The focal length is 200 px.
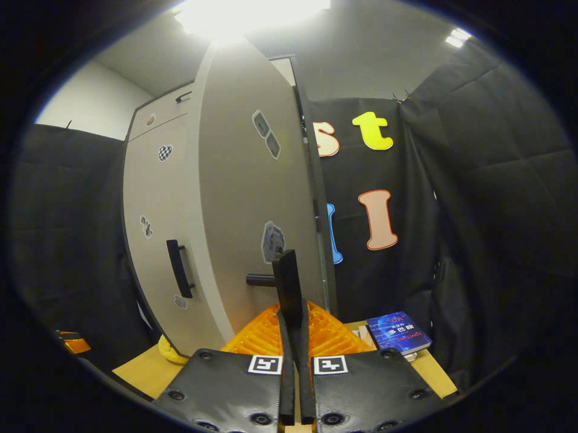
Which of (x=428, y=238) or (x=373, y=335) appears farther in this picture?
(x=428, y=238)

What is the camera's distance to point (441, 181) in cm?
67.9

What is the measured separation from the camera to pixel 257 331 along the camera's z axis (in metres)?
0.10

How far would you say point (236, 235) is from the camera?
0.494ft

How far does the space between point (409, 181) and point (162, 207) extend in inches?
41.06

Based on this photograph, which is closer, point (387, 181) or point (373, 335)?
point (373, 335)

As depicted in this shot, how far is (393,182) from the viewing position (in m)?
0.86

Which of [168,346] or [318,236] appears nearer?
[318,236]

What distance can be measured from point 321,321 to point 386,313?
3.416ft

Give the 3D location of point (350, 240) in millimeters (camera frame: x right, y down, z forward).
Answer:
(285, 124, 854)

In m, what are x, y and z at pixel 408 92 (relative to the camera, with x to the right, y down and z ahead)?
(0.684, -0.831, 0.741)

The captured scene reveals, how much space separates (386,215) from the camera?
0.85 metres

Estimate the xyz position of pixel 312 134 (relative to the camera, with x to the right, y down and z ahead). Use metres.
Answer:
(0.042, -0.169, 0.320)

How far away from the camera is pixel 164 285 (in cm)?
38.3

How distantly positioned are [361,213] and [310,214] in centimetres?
63.4

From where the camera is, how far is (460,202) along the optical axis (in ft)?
1.86

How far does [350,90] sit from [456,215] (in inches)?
38.93

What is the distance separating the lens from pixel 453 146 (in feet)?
1.70

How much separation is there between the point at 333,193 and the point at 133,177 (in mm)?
785

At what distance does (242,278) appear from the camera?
144 mm

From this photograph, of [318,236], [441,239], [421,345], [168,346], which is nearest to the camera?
[318,236]

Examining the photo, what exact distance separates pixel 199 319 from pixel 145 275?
0.651 ft

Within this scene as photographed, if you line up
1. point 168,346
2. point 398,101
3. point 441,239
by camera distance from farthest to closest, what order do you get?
point 398,101 → point 441,239 → point 168,346
